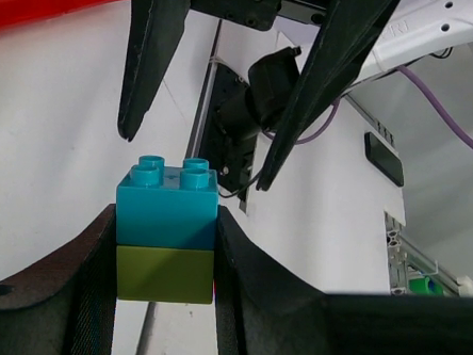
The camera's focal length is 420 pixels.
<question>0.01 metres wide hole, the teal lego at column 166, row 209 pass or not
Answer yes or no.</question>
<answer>no</answer>
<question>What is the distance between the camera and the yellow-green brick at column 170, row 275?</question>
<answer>0.131 metres</answer>
